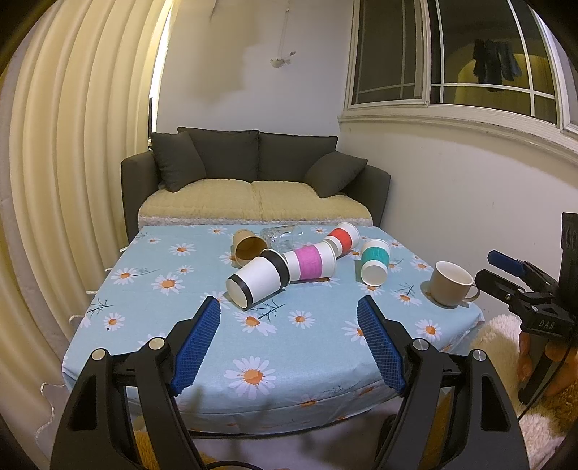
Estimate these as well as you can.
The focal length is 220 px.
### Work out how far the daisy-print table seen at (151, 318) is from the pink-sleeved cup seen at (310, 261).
roughly 0.293 metres

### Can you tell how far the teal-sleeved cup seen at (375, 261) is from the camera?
roughly 0.425 metres

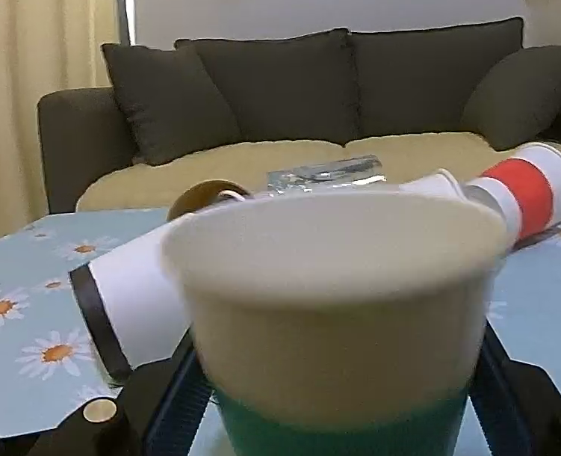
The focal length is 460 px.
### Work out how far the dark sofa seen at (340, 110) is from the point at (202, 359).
roughly 1.273 metres

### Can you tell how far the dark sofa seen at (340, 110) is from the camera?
roughly 1.297 metres

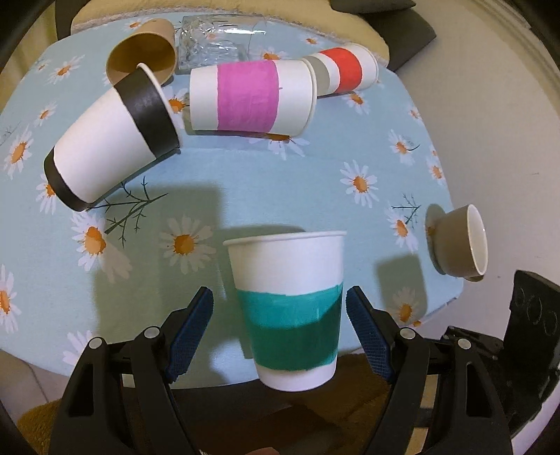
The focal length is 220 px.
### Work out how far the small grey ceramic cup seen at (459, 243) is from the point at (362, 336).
roughly 0.214 metres

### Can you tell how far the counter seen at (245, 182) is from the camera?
roughly 0.170 metres

